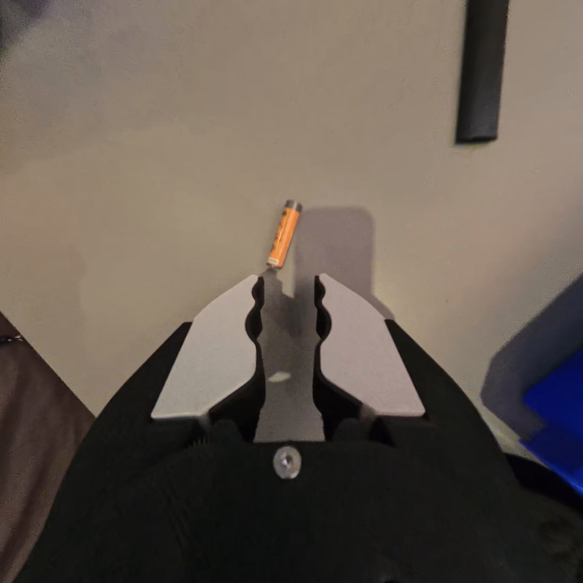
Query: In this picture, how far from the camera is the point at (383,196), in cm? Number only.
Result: 15.2
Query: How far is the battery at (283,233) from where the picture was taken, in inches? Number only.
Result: 6.0
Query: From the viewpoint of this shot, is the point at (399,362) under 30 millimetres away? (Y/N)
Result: N.
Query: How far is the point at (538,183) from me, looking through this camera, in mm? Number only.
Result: 137
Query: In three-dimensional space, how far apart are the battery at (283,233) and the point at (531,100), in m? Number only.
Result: 0.158
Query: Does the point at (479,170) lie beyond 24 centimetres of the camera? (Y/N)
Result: N.
